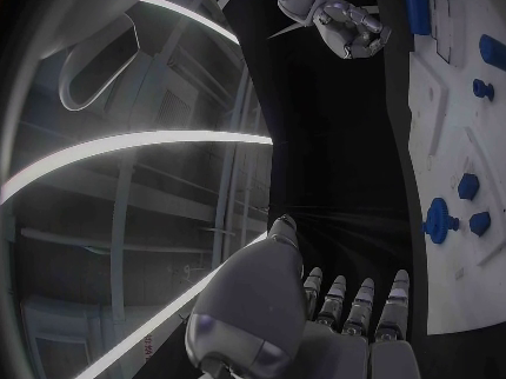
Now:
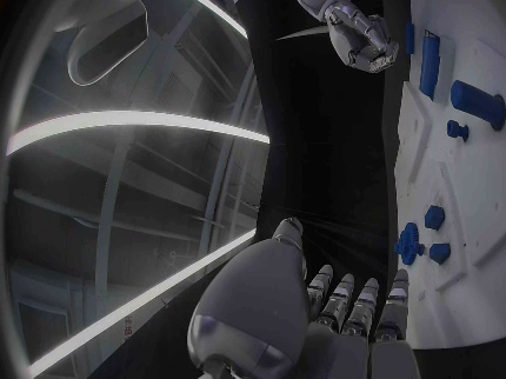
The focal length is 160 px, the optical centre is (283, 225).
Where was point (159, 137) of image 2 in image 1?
[161, 155]
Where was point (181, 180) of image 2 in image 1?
[188, 194]
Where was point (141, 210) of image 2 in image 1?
[151, 229]
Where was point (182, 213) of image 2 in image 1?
[192, 227]
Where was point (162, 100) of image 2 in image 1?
[161, 119]
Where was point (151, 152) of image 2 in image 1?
[155, 171]
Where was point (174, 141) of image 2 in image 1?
[177, 157]
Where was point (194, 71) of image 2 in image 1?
[189, 85]
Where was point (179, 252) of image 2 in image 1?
[193, 266]
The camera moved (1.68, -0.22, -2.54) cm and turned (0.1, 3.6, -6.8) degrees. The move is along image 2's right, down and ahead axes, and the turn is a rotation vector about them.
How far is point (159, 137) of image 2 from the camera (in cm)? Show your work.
Same point in image 1: (161, 155)
Lens distortion: too large to triangulate
Depth ≈ 162.2 cm
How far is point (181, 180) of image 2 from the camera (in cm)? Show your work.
Same point in image 1: (188, 194)
Lens distortion: too large to triangulate
Depth ≈ 200.2 cm
